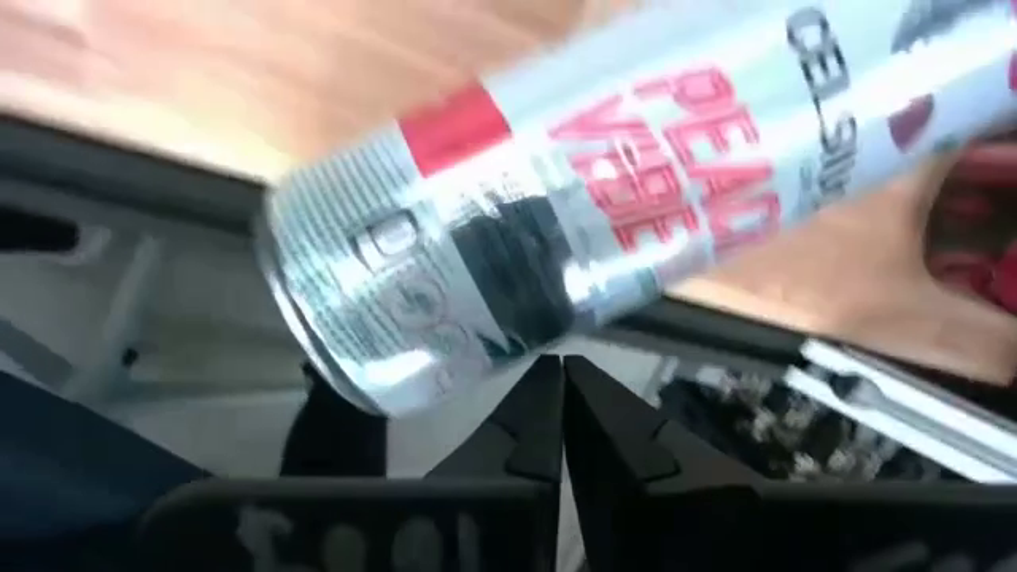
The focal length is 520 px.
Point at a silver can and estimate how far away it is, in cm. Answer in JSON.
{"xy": [555, 239], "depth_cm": 8.9}
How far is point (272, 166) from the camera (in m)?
0.129
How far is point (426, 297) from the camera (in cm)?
9.0
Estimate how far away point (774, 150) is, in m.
0.091
